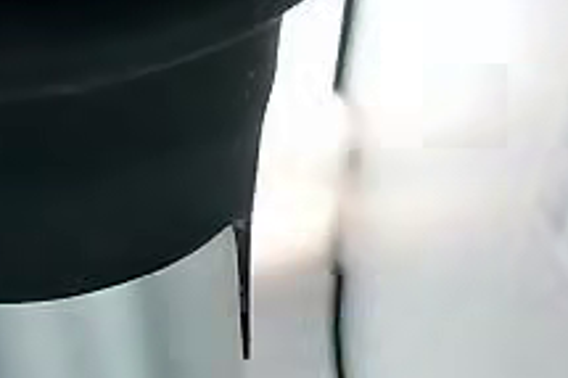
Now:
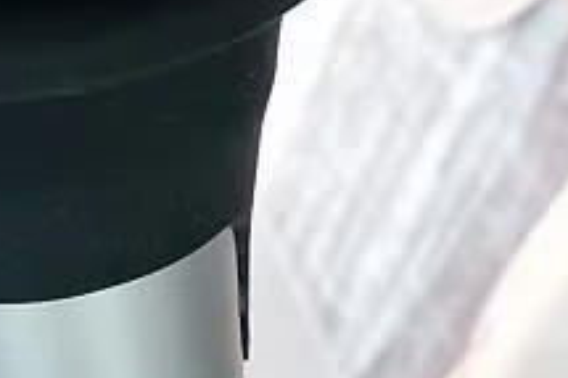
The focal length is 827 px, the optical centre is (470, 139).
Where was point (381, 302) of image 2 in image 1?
out of view
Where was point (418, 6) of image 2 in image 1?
out of view
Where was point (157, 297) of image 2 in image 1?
on the gripper
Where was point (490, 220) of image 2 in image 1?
out of view
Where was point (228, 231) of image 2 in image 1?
on the gripper
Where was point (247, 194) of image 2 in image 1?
on the gripper
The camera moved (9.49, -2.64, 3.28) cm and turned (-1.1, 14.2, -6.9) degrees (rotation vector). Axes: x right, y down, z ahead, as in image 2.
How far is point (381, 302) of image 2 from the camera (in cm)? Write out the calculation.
Match in image 1: out of view, so can't triangulate
Estimated depth ≈ 109.4 cm
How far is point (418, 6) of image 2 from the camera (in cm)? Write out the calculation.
Match in image 1: out of view, so can't triangulate
Estimated depth ≈ 102.6 cm
